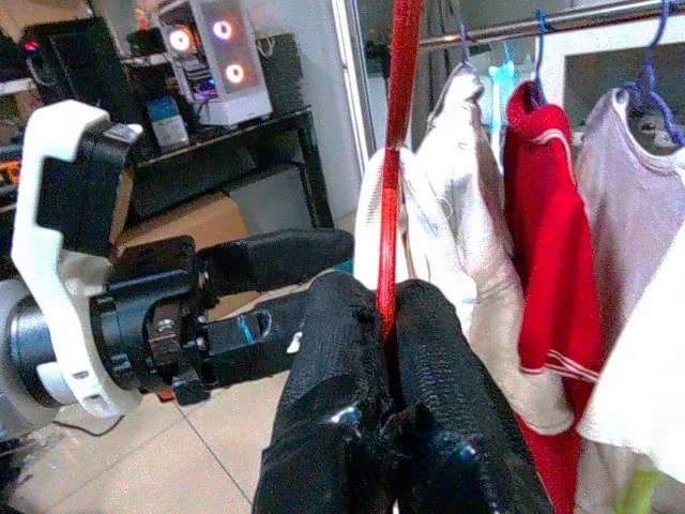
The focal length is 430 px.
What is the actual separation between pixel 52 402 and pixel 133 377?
0.036 m

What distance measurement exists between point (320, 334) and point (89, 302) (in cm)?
11.5

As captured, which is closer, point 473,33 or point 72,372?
point 72,372

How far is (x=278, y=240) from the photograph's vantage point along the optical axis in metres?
0.197

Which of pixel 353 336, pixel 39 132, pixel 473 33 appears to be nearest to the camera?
pixel 353 336

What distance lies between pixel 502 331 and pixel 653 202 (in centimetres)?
20.3

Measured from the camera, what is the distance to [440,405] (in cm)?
6.0

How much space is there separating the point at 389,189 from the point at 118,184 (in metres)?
0.091

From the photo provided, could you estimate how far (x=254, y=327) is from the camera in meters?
0.148

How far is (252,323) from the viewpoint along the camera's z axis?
14.9 centimetres

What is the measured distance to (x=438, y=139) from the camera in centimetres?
51.1

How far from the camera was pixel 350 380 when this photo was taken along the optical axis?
6.1cm

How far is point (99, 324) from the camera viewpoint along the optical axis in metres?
0.149

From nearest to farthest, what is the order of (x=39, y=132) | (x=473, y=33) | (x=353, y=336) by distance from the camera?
(x=353, y=336) → (x=39, y=132) → (x=473, y=33)

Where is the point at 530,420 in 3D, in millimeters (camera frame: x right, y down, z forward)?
(236, 213, 549)

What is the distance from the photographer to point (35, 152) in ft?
0.407

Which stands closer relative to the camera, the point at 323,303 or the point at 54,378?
the point at 323,303

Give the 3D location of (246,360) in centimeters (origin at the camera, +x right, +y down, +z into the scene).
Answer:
(-3.3, 3.7, 14.7)

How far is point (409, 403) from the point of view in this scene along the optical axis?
64 millimetres

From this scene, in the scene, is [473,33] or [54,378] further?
[473,33]

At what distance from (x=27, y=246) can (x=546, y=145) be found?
43.6cm

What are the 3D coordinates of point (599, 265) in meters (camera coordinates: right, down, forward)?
(0.303, 0.015, 0.513)
